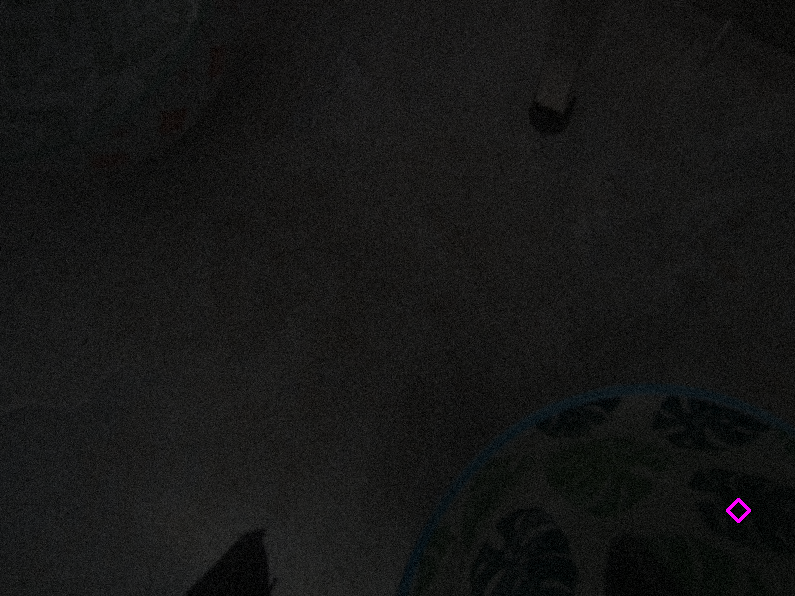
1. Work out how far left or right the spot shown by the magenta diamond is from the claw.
8.9 cm to the right
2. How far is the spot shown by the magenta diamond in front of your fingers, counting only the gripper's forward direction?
About 2.9 cm
